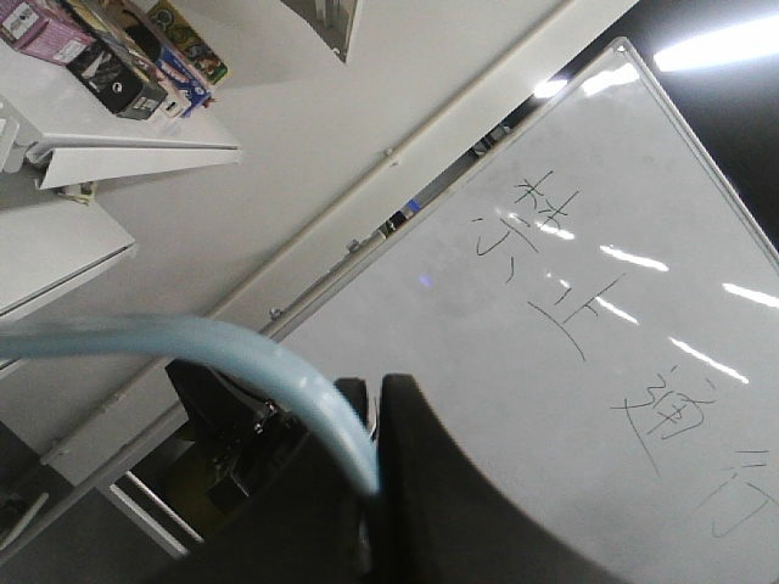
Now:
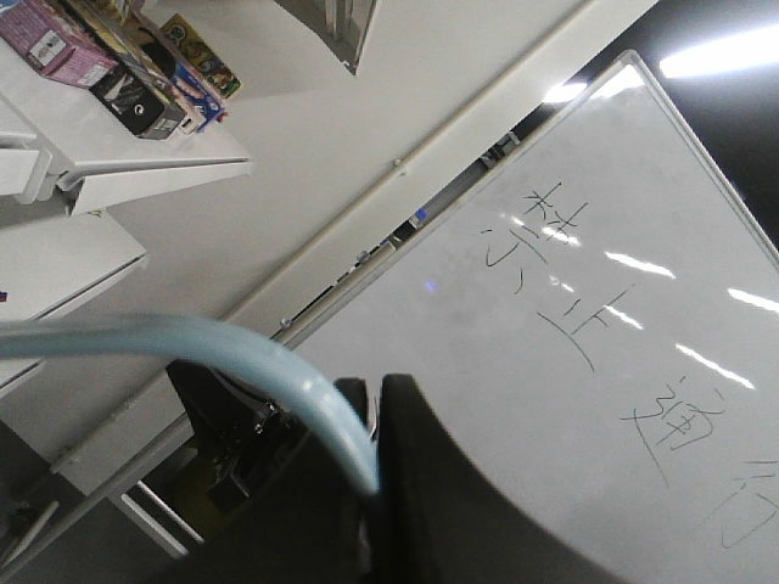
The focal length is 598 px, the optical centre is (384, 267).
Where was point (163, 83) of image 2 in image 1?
[146, 64]
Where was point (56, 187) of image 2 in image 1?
[25, 159]
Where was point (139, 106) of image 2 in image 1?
[117, 84]
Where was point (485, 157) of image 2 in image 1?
[476, 147]
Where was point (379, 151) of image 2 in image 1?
[370, 140]
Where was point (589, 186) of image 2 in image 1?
[580, 175]
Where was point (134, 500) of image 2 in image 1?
[124, 491]
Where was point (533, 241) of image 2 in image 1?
[524, 230]
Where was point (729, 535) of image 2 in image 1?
[720, 526]
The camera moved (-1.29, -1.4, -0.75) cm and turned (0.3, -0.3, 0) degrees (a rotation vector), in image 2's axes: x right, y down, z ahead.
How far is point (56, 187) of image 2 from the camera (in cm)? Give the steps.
Same point in image 1: (25, 159)
Lens distortion: small
Without the rotation = (25, 159) rotated by (-0.3, 0.3, 0) degrees = (30, 163)
Parallax in x = 30 - 56 = -26 px
Pixels from centre = 30 - 384 = -354 px
Depth = (focal length * move right - pixels from centre * move ahead) / parallax = (598 * (-1.29) - (-354) * (-0.75)) / (-26) = (-771.42 - 265.5) / (-26) = -1036.92 / (-26) = 39.9 cm
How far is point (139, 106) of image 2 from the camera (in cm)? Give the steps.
Same point in image 1: (117, 84)
Lens distortion: small
Without the rotation = (117, 84) rotated by (-0.3, 0.3, 0) degrees = (121, 88)
Parallax in x = 121 - 139 = -18 px
Pixels from centre = 121 - 384 = -263 px
Depth = (focal length * move right - pixels from centre * move ahead) / parallax = (598 * (-1.29) - (-263) * (-0.75)) / (-18) = (-771.42 - 197.25) / (-18) = -968.67 / (-18) = 53.8 cm
